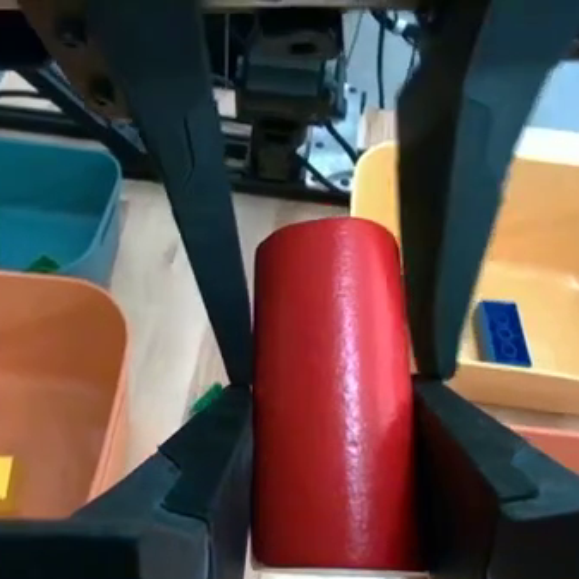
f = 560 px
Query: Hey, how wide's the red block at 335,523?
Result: Approx. 27 millimetres
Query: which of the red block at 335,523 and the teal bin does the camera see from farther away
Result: The teal bin
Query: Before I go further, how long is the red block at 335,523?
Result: Approx. 60 millimetres
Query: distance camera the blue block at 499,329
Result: Approx. 465 millimetres
